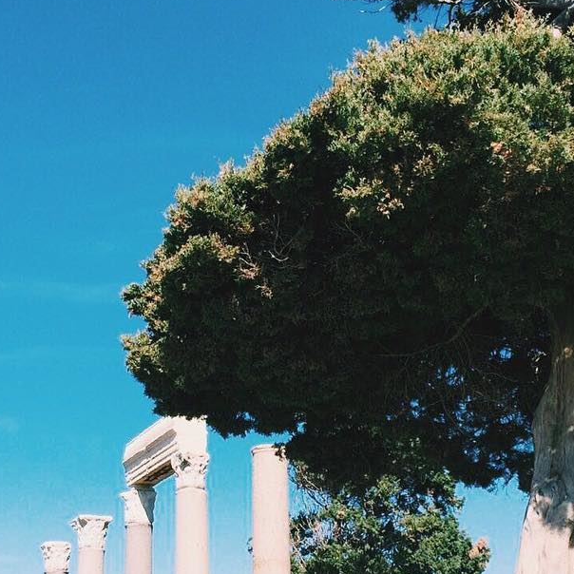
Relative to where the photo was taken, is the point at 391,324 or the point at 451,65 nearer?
the point at 451,65

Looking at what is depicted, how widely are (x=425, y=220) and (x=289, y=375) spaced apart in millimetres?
2728

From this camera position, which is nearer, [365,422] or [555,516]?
[555,516]

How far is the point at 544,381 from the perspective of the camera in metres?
13.2

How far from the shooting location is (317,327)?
38.9 feet

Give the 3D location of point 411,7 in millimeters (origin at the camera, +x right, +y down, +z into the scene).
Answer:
(1571, -3551, 13146)

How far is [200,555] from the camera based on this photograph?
21597 mm

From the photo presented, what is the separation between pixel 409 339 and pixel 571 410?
2597 millimetres

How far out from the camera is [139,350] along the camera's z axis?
43.5 ft

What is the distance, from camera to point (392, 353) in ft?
41.6

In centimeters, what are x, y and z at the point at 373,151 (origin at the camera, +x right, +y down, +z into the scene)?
(84, -130, 987)

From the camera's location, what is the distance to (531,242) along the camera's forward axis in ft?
32.6

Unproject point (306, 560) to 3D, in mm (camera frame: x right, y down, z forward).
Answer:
(535, 7420, 27031)

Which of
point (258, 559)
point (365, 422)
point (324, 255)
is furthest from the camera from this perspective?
point (258, 559)

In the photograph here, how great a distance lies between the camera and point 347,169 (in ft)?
35.4

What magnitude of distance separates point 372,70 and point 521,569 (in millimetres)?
5235

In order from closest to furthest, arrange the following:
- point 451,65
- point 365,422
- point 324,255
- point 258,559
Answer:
point 451,65, point 324,255, point 365,422, point 258,559

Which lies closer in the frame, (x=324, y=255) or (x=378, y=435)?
(x=324, y=255)

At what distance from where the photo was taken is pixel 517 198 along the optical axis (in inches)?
382

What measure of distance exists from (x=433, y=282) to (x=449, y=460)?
431 centimetres

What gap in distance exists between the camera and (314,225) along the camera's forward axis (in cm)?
1139

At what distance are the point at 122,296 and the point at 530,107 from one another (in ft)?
20.9

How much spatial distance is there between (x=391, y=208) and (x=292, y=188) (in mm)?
1443
